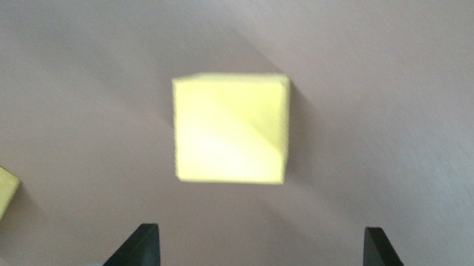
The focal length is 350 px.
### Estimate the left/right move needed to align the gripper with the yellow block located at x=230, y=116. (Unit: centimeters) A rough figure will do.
2 centimeters left.

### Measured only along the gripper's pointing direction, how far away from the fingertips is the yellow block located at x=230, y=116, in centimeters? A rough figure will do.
4 centimeters.

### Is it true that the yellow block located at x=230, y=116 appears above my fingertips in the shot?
Yes.

